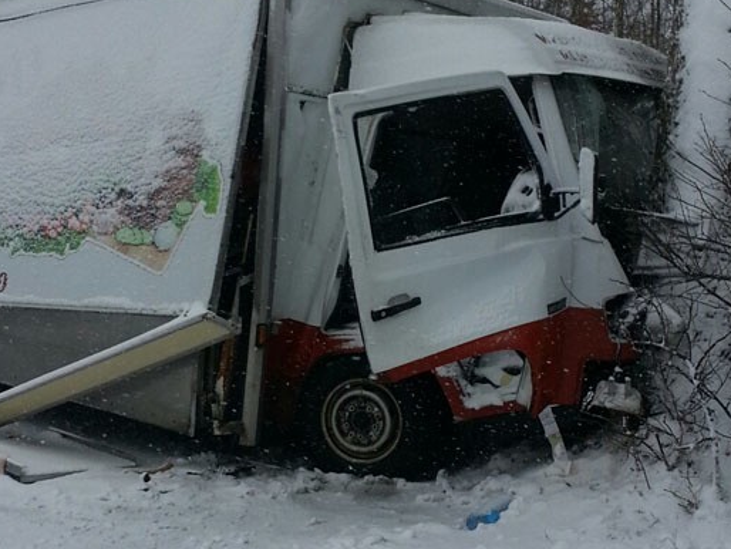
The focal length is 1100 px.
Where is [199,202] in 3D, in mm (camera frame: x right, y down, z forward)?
(-913, -395, 6029)

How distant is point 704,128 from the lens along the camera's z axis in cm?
609

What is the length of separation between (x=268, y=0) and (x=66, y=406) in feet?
11.8

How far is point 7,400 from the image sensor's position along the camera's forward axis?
21.3ft

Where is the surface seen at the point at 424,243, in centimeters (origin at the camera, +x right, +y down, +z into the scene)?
(31, -16, 579)

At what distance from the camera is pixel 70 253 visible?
6662mm

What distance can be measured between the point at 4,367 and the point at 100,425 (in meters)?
0.83

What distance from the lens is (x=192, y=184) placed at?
6.09 m

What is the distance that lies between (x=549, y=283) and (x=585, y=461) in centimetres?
100

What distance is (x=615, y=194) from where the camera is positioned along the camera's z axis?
627 centimetres

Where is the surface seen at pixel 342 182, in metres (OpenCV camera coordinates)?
(-0.12, -0.48, 5.79)

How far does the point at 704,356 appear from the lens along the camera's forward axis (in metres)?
5.51

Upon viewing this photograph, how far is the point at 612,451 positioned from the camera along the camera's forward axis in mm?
5781

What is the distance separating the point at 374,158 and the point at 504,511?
76.8 inches

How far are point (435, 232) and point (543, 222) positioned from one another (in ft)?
1.87

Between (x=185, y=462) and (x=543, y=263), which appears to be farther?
(x=185, y=462)

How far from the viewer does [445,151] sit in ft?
19.6

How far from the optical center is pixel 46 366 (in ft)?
22.3

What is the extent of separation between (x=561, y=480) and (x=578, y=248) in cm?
121
